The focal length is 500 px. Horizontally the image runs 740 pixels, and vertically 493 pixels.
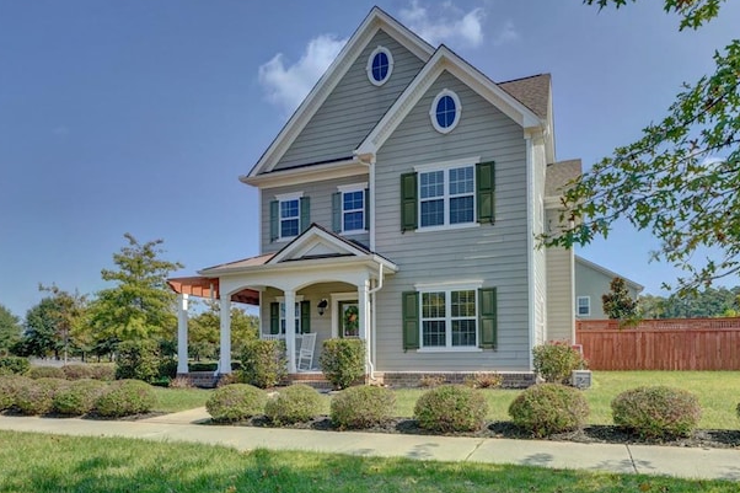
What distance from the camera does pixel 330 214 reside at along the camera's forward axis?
1560 cm

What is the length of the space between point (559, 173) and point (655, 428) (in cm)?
1293

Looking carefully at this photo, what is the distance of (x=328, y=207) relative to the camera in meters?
15.6

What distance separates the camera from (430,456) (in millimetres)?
5744

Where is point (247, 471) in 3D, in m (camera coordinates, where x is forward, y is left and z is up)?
(5.21, 1.27, -2.35)

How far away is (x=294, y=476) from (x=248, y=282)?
9653 mm

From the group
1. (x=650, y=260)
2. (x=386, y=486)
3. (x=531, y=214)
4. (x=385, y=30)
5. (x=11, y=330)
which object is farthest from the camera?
(x=11, y=330)

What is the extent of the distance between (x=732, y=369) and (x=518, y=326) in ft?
29.9

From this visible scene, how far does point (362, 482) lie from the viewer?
4763 mm

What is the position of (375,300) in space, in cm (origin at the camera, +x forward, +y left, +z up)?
(1420, -16, -154)

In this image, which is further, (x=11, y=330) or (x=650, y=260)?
(x=11, y=330)

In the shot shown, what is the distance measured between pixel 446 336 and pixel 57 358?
4504 centimetres

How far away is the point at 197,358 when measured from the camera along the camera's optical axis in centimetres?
3475

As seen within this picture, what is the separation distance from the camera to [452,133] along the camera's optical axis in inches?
537

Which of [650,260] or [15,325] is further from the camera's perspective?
[15,325]

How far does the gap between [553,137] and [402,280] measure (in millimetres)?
9012

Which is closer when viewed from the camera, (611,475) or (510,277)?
(611,475)

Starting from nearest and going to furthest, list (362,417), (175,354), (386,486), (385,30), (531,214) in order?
(386,486) → (362,417) → (531,214) → (385,30) → (175,354)

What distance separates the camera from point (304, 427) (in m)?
7.75

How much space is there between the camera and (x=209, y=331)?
2584cm

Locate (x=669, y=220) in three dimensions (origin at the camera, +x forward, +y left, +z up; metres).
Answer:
(3.53, -2.14, 0.18)

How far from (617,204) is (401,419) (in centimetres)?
537

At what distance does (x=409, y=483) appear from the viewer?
468cm
